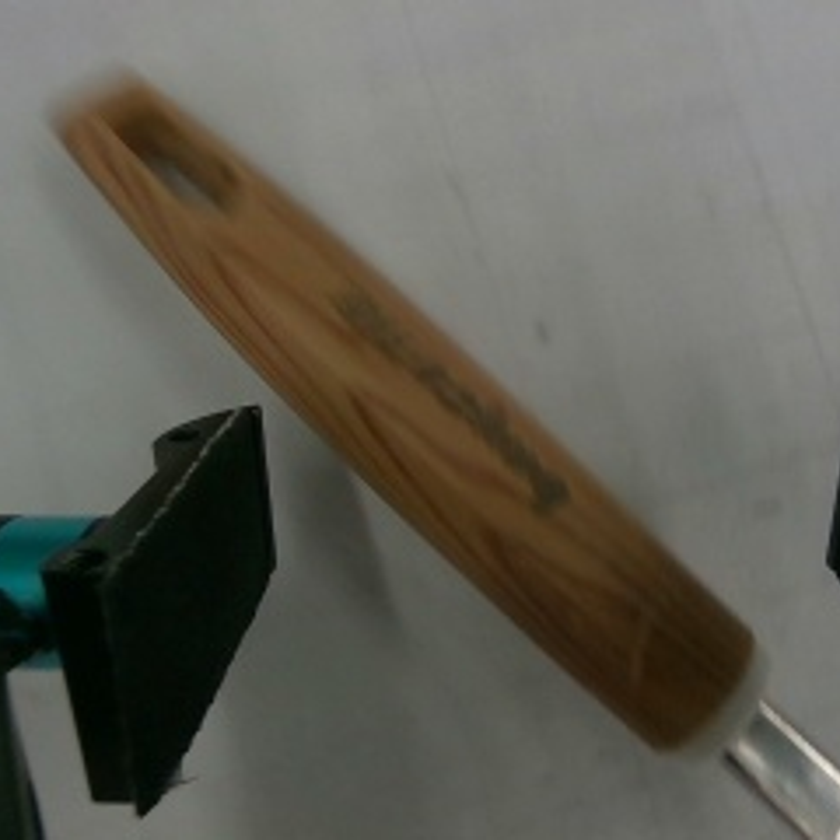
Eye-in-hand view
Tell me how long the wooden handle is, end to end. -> 11.5 centimeters
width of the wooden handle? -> 1.9 centimeters
